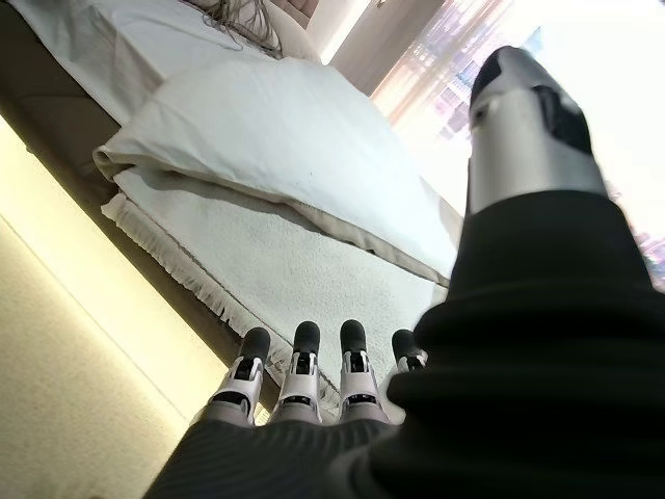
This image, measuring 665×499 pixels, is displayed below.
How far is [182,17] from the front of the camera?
3.329 ft

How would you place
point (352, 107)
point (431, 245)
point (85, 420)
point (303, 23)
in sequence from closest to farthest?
point (85, 420) < point (431, 245) < point (352, 107) < point (303, 23)

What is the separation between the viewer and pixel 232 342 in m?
0.59

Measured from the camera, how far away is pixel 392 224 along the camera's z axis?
76.1 cm

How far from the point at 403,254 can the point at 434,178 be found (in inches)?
117.64

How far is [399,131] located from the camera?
344.6 centimetres

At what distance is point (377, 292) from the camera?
0.65m

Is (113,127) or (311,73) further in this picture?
(311,73)

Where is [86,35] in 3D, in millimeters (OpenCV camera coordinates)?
(-554, -502, 760)

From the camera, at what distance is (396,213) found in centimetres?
82.4

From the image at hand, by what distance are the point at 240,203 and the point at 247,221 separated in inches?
1.61

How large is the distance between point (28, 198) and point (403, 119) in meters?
3.31

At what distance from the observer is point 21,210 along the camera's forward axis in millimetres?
697

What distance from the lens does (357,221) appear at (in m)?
0.69

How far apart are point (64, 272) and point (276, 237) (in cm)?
46.7

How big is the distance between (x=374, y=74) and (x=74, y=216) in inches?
130.19

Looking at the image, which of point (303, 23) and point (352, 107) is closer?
point (352, 107)

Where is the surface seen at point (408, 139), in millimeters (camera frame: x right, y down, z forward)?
(898, -1184, 3436)

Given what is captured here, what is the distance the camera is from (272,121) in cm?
72.7

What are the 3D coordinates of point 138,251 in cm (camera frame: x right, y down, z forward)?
(-35.8, 0.0, 62.4)

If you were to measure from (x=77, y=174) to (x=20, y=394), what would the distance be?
1.322ft

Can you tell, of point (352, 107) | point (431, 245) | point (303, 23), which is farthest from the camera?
point (303, 23)
